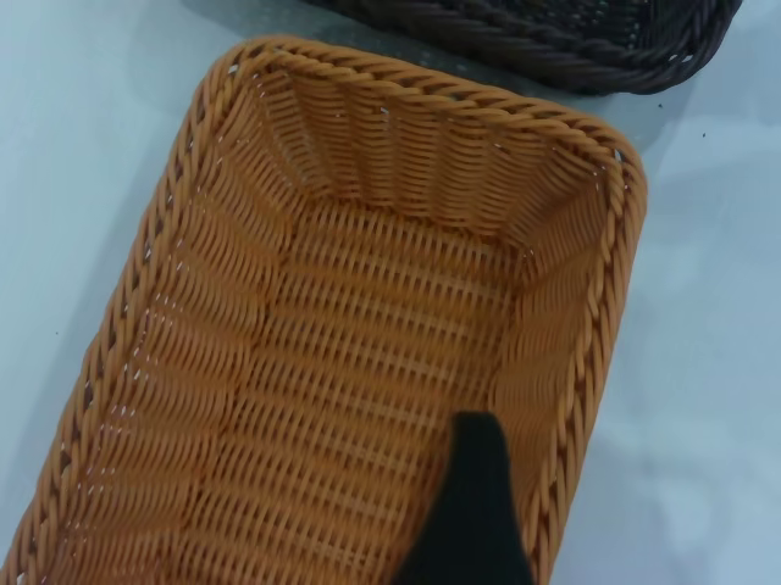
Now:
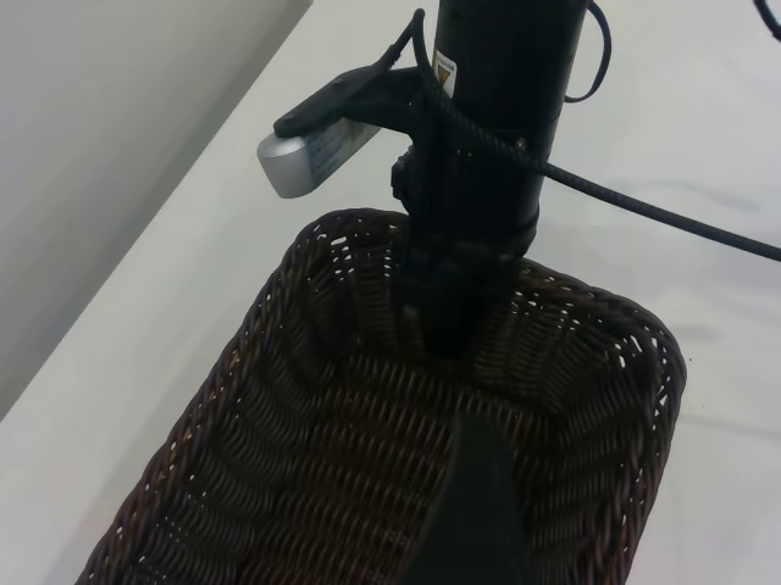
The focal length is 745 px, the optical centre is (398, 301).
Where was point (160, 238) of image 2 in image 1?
out of view
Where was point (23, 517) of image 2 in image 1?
out of view
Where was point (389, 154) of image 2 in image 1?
out of view
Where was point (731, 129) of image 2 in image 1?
out of view
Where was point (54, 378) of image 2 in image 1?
out of view
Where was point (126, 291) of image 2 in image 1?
out of view
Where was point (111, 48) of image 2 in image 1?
out of view
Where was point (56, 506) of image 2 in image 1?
out of view
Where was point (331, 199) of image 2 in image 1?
out of view
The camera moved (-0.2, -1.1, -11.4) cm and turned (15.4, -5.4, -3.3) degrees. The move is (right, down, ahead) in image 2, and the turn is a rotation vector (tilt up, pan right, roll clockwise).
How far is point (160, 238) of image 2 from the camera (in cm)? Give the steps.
Same point in image 1: out of view, so can't triangulate
Depth: about 66.1 cm
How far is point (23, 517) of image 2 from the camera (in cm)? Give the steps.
Same point in image 1: out of view, so can't triangulate
Depth: about 55.1 cm
